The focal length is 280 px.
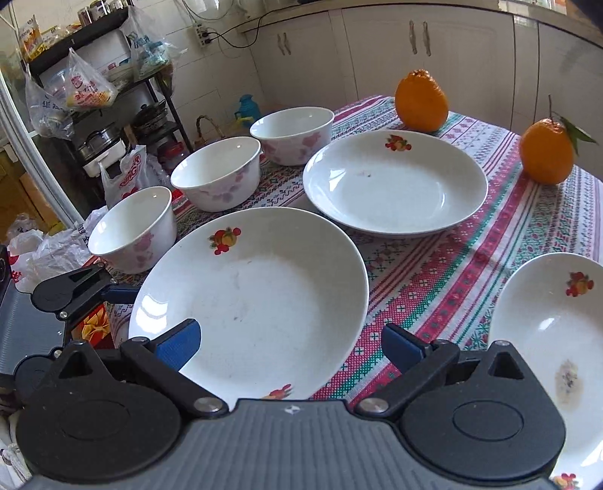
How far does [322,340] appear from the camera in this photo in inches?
6.79

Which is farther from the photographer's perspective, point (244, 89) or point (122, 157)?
point (244, 89)

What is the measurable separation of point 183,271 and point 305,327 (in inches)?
4.74

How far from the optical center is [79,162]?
1.00m

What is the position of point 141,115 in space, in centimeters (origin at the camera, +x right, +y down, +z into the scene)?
(-80.9, -77.1, 121.0)

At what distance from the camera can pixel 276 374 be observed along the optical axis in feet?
0.56

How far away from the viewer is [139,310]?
0.20m

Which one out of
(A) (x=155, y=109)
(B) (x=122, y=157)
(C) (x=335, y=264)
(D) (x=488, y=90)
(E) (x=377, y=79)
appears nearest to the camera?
(C) (x=335, y=264)

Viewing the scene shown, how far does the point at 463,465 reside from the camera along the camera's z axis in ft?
0.11

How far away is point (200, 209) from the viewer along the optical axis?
306 millimetres

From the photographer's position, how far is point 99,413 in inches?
1.72

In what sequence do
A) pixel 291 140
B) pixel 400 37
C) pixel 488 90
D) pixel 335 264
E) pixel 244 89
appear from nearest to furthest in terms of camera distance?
pixel 335 264 < pixel 291 140 < pixel 488 90 < pixel 400 37 < pixel 244 89

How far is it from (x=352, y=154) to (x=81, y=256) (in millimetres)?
780

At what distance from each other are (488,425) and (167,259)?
24.7cm

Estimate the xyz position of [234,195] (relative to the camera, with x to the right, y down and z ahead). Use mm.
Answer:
(-60, -67, 286)

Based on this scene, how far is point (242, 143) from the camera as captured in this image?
32.4 cm

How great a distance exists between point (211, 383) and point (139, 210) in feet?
0.75

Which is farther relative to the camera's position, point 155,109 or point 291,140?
point 155,109

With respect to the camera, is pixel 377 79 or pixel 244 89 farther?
pixel 244 89

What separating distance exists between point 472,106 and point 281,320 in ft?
3.44

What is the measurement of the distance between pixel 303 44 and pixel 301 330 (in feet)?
4.96

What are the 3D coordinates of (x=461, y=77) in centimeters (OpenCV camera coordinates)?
(60.3, -64.3, 70.6)

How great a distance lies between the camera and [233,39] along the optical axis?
1.35m
